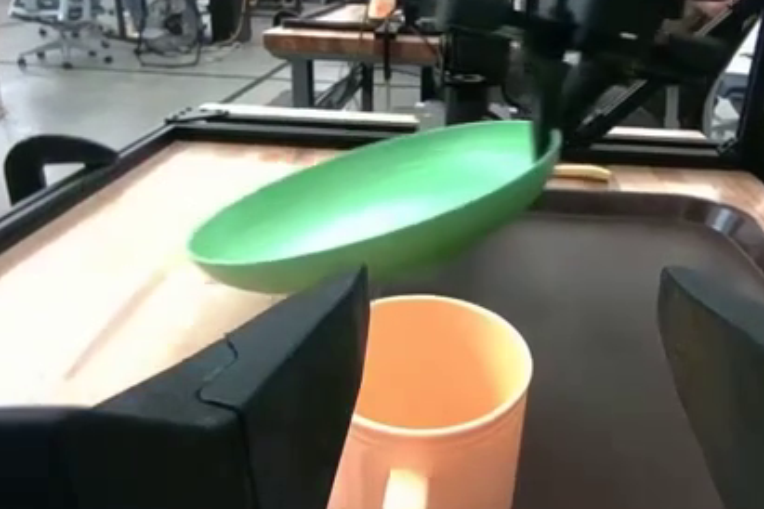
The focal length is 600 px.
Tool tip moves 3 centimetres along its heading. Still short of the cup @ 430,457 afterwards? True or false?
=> true
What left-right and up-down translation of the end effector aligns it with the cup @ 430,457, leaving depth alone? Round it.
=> The move is 2 centimetres left and 10 centimetres down.
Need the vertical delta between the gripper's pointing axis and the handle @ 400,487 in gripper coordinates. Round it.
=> A correction of 11 centimetres down.
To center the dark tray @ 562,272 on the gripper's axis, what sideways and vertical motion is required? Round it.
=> To line the gripper up with the dark tray @ 562,272 in its own frame, it should move 7 centimetres right and 18 centimetres down.
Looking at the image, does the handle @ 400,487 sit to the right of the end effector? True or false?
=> false
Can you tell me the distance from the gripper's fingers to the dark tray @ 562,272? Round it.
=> I estimate 40 centimetres.
